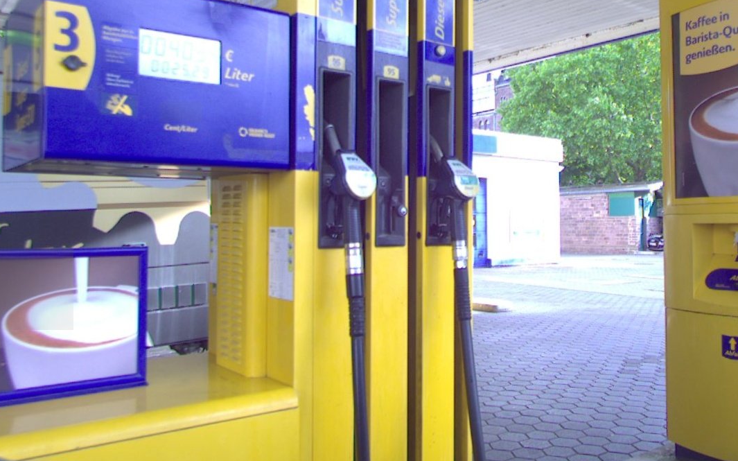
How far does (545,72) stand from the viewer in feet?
124

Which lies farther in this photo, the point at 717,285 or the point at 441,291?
the point at 717,285

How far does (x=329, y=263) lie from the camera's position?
2111 centimetres

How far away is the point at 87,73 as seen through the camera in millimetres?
1396

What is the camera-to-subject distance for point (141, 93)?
1.26 m

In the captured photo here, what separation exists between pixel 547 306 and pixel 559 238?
1404cm

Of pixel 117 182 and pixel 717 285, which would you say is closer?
pixel 117 182

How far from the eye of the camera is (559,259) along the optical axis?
82.6 ft

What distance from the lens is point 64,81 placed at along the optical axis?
137cm

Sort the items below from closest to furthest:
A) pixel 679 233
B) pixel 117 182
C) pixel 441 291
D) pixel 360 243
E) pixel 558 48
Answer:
pixel 679 233
pixel 117 182
pixel 441 291
pixel 558 48
pixel 360 243

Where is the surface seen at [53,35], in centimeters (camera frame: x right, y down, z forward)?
(-57, -34, 128)

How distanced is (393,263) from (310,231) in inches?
462

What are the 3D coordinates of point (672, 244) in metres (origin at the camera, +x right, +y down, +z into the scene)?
(1.69, 0.08, 3.71)

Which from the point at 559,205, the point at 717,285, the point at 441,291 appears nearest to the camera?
the point at 441,291

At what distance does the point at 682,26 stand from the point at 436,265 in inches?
293

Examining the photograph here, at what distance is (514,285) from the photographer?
16.5m

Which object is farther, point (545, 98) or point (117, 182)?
point (545, 98)

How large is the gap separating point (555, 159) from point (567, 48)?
13.0 m

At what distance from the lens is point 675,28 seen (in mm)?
3652

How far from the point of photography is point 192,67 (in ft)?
4.31

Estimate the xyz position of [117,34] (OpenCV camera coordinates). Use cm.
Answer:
(-51, -38, 142)

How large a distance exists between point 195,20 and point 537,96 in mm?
39145

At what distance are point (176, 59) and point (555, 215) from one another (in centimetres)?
2467
